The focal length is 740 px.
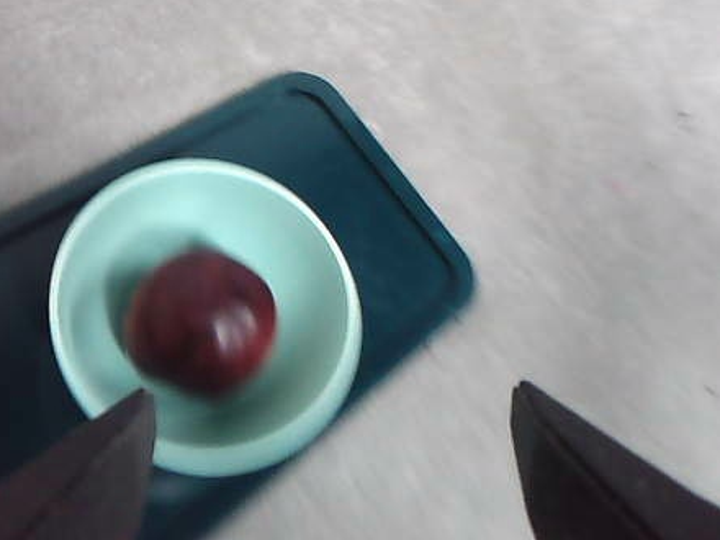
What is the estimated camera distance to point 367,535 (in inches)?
13.51

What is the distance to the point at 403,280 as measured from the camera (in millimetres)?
391

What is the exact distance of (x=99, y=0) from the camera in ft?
1.261

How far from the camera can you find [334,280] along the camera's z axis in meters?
0.322

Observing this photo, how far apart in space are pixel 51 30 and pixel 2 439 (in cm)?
20.3

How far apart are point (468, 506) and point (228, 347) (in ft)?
0.502

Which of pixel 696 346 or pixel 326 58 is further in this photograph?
pixel 696 346

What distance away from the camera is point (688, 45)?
55.7cm

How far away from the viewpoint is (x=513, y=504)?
37.5 cm

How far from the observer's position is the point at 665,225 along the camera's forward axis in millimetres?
481

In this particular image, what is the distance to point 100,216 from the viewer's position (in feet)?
0.955

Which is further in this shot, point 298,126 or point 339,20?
point 339,20

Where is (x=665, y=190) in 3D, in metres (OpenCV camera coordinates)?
(0.199, -0.052, 0.493)

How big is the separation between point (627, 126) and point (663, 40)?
0.320 ft

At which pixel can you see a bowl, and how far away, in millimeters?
[311,310], 328 millimeters

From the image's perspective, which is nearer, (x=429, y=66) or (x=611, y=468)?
(x=611, y=468)

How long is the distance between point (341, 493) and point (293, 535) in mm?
29

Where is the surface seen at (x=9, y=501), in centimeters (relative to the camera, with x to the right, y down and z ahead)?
(-4.1, 2.7, 8.7)
